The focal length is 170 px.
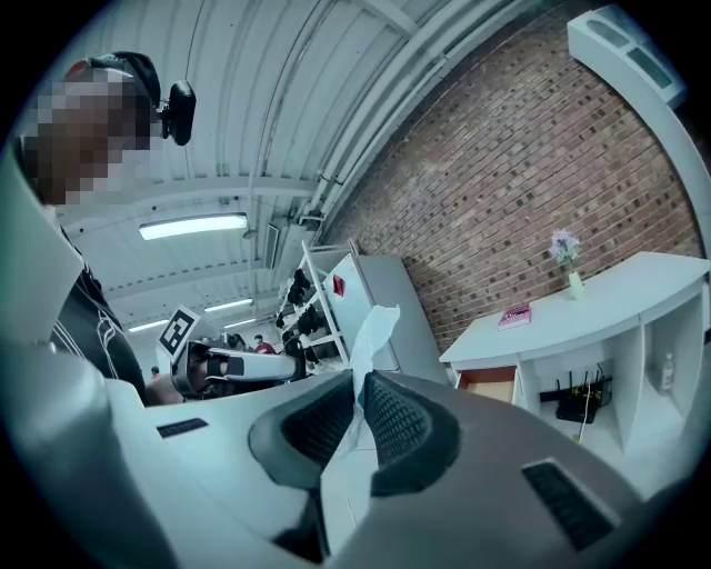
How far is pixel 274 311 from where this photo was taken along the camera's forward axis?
14.676 ft

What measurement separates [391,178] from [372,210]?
0.421 m

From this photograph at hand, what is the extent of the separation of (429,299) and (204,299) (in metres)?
5.178

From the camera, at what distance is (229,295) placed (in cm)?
396.4

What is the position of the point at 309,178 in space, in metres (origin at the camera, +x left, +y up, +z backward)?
(0.646, 1.484, -2.052)

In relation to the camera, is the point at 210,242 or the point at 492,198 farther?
the point at 210,242

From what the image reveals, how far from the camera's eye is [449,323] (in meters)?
1.364

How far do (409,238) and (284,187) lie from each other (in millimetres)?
1638

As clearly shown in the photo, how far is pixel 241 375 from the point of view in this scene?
15.3 centimetres

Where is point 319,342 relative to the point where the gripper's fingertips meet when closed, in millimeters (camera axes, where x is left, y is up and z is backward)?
(435, -640, -1835)

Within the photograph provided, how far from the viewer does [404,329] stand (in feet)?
4.154

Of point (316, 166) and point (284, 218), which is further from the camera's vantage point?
point (284, 218)

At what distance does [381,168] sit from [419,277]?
126.2 centimetres

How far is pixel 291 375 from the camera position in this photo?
7.03 inches

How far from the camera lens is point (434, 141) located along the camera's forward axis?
1.113 metres

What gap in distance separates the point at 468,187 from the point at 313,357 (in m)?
2.520

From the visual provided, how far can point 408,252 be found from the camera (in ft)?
5.216

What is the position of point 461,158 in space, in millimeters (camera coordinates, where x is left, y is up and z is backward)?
(-825, 995, -998)

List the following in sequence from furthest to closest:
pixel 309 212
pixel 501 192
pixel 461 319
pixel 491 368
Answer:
1. pixel 309 212
2. pixel 461 319
3. pixel 501 192
4. pixel 491 368

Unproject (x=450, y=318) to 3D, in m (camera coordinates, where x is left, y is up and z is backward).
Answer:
(-0.828, -0.290, -1.347)

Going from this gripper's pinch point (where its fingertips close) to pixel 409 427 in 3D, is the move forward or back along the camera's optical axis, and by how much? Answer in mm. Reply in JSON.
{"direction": "back", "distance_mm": 44}

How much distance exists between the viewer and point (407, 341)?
4.044ft

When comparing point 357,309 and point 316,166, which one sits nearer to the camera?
point 357,309

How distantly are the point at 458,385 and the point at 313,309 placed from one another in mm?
1473

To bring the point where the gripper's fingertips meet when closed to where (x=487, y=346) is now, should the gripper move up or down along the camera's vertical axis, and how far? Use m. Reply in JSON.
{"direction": "down", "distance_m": 0.243}

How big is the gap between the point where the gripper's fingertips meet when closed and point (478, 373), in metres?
0.974

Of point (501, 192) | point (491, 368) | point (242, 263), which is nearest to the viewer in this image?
point (491, 368)
